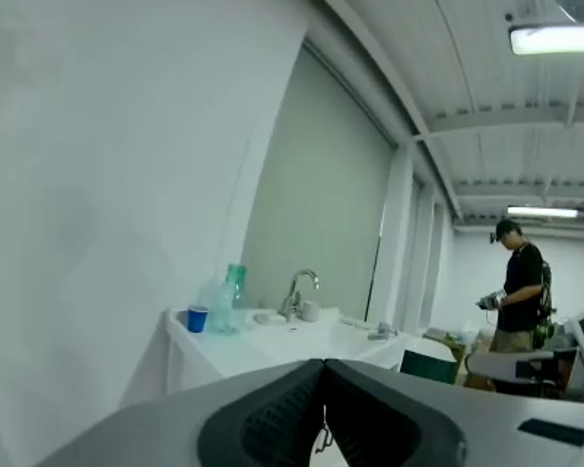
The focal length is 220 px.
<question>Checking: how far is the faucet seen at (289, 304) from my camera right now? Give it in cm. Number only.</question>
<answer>97.6</answer>
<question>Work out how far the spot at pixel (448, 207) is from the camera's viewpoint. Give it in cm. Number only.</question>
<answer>331.9</answer>
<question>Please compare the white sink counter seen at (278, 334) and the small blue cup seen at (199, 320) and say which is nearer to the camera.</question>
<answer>small blue cup</answer>
